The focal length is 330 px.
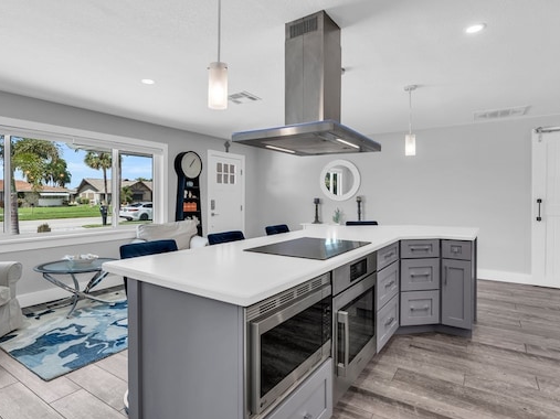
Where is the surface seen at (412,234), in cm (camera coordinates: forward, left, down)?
(303, -117, 22)

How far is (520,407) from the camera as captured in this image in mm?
2035

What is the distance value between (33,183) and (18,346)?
6.36 ft

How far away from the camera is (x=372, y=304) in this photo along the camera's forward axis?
242cm

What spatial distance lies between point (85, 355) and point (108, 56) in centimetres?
229

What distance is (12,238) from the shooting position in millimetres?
3489

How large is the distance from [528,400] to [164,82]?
3.63 metres

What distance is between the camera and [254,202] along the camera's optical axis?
6858mm

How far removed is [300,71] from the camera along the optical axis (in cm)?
217

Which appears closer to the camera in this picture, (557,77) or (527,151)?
(557,77)

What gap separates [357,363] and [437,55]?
2334 mm

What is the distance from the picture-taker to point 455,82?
3.20 metres

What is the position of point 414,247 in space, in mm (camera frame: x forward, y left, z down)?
(2943, -1157, 325)

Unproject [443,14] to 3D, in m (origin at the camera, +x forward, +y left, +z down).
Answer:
(2.03, -0.99, -1.18)

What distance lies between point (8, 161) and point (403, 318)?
4275 millimetres

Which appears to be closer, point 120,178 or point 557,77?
point 557,77

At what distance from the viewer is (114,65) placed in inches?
105

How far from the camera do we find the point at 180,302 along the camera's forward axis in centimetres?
141

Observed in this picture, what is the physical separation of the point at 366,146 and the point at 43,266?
3225mm

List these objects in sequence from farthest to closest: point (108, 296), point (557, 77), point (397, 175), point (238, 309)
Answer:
point (397, 175) > point (108, 296) > point (557, 77) > point (238, 309)

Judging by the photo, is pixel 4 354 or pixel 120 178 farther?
pixel 120 178

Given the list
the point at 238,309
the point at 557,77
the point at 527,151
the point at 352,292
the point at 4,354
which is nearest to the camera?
the point at 238,309

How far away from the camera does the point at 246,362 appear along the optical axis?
4.11 ft
